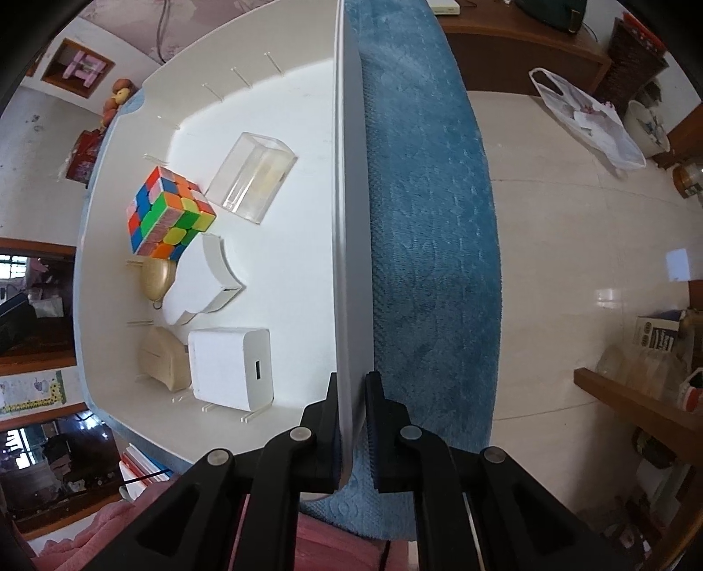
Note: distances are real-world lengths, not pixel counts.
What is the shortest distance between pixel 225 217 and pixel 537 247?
85.4 centimetres

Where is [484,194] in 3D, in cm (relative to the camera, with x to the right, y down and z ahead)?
(8.1, -7.3, 14.5)

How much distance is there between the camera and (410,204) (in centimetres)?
15.6

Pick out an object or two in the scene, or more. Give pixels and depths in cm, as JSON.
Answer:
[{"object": "blue cloth", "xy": [431, 220], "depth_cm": 15.3}]

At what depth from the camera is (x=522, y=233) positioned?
70.9 centimetres

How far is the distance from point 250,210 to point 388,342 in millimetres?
140

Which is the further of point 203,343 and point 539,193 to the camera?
point 539,193

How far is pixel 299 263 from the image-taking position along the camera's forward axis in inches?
6.89

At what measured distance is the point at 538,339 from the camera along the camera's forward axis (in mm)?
703

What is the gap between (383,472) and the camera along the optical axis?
0.217 ft

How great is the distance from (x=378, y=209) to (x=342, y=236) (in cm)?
8.6

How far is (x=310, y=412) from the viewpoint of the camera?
9.3 centimetres

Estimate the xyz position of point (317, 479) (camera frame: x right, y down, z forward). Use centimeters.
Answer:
(-1.1, 4.7, 6.5)

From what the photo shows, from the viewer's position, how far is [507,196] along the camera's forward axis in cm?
71.7

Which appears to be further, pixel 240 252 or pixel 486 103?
pixel 486 103

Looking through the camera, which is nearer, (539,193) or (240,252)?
(240,252)

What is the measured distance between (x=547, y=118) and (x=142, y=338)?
4.299 ft

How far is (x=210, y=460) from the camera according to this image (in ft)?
0.201
